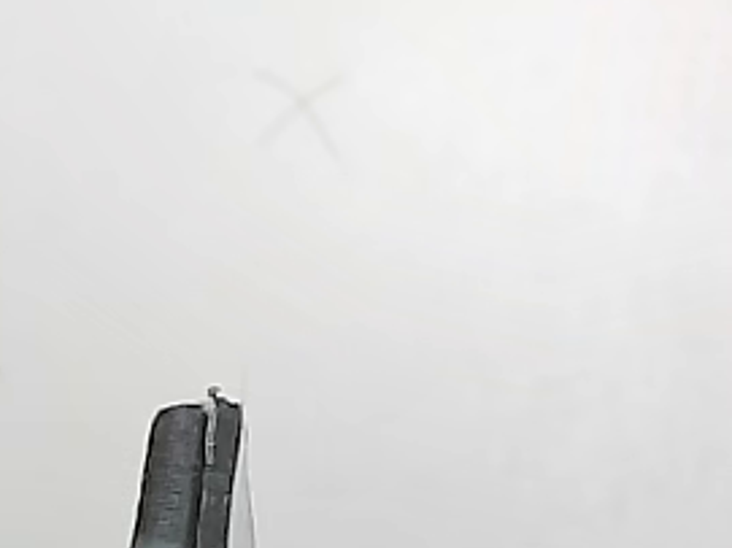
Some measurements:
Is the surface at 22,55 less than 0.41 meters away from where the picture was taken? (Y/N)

Y.

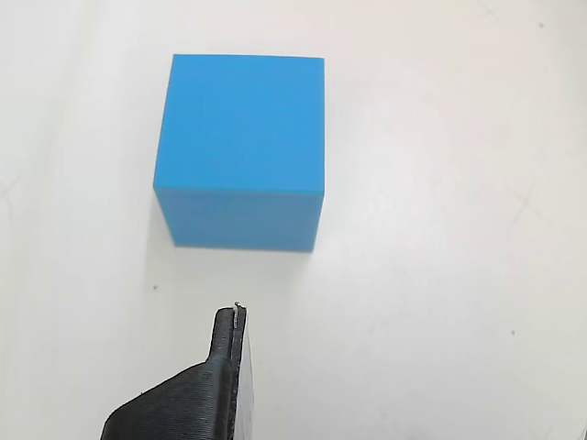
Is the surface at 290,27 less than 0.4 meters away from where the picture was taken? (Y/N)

Y.

